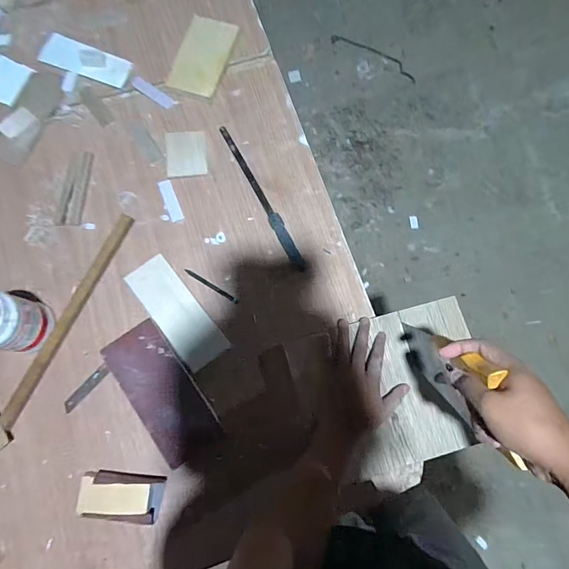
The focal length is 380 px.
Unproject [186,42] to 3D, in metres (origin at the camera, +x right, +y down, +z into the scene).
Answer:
(-0.183, -0.452, 0.711)

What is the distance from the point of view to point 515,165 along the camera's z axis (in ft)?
4.974

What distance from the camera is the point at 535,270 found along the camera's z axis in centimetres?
139.6

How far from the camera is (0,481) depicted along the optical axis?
0.543 m

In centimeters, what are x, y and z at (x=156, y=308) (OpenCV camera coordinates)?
(-20.0, 3.7, 59.6)

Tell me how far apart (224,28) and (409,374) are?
703 mm

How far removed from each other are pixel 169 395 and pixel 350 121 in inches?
51.93

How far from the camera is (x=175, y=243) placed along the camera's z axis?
63.4 cm

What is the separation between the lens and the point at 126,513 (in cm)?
53.0

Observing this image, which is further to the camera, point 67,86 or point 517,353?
point 517,353

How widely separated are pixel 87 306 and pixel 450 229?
1269 millimetres

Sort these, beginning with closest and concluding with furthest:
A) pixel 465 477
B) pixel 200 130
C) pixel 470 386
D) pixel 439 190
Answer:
1. pixel 470 386
2. pixel 200 130
3. pixel 465 477
4. pixel 439 190

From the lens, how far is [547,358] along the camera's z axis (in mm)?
1335

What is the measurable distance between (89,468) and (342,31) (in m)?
1.821

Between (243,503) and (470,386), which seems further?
(243,503)

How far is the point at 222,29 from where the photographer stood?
0.713 m

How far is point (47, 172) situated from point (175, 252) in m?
0.266

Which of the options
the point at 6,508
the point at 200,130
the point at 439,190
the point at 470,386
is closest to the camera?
the point at 470,386

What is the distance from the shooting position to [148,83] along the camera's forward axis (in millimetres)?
694

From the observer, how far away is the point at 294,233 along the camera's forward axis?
25.58 inches

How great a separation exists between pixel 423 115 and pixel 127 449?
61.04 inches

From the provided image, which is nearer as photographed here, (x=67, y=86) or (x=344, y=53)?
(x=67, y=86)

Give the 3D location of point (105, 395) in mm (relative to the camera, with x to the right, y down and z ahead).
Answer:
(-268, 167, 571)
